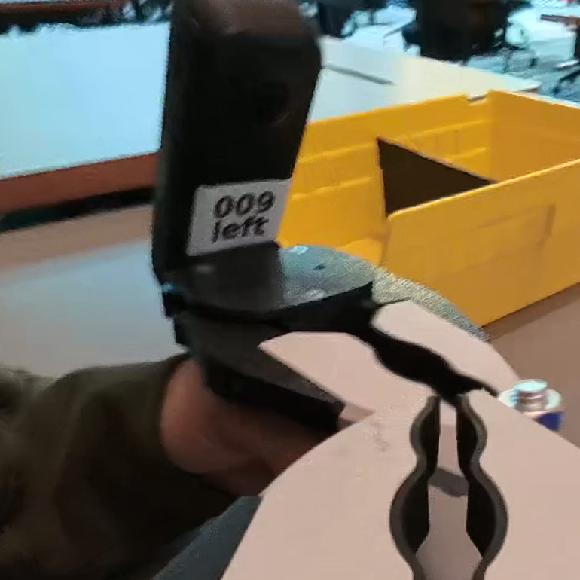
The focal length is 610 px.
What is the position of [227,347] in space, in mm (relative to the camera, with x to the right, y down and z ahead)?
(-17, 19, 196)

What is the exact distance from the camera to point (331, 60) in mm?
1215

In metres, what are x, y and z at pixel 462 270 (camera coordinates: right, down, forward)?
(0.109, -0.013, 0.379)

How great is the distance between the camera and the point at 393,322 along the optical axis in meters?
0.213

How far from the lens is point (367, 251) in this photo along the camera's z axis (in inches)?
21.88

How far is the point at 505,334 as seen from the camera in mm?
409

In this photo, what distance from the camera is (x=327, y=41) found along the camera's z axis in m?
1.428

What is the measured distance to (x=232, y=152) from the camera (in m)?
0.225

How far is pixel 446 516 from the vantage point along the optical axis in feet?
0.878

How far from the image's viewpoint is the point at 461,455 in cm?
12.2
